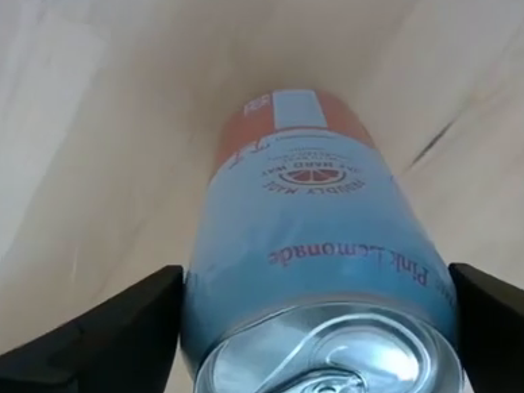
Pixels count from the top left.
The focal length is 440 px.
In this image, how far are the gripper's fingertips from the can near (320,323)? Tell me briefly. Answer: Straight-line range from the fingertips to the can near (320,323): 28 mm.
